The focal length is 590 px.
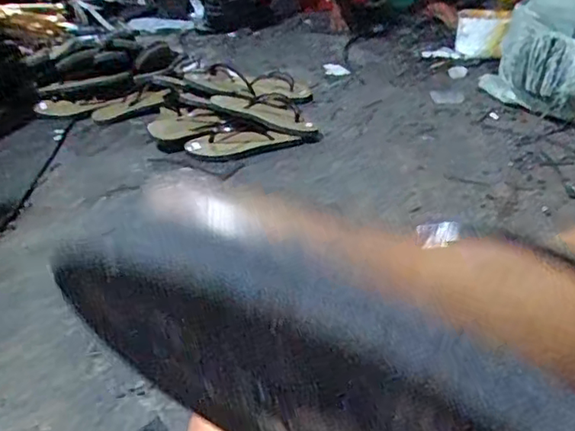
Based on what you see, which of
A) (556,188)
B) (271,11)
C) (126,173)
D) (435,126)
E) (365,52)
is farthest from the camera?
(271,11)

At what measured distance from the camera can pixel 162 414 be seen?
2.107ft

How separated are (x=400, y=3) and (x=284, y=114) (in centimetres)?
74.9

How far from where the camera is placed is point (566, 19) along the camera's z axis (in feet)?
3.541

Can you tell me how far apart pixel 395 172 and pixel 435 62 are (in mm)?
613

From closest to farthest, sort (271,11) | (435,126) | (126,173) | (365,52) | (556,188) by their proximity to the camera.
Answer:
1. (556,188)
2. (126,173)
3. (435,126)
4. (365,52)
5. (271,11)

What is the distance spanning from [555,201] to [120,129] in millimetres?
904

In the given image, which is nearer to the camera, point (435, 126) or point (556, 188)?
point (556, 188)

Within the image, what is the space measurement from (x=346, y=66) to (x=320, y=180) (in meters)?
0.615

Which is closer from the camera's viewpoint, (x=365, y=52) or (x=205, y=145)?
(x=205, y=145)

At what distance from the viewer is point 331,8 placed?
1.677m

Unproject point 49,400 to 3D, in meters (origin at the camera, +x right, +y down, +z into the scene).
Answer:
(-0.270, 0.210, 0.668)

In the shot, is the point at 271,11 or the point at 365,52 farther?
the point at 271,11

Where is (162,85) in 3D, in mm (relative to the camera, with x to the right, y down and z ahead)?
(-293, -305, 1380)

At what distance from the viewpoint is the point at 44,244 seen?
93.2cm

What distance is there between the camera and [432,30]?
172.3 cm

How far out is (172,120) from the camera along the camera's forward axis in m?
1.253

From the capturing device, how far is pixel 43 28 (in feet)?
6.321

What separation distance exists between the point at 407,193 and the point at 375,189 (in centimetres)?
5.8

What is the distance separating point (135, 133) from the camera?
1.288 metres

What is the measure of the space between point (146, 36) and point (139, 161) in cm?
106.7

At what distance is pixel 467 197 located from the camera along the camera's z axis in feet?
3.240

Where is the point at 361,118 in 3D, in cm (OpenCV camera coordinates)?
(16.3, -21.5, 130.0)
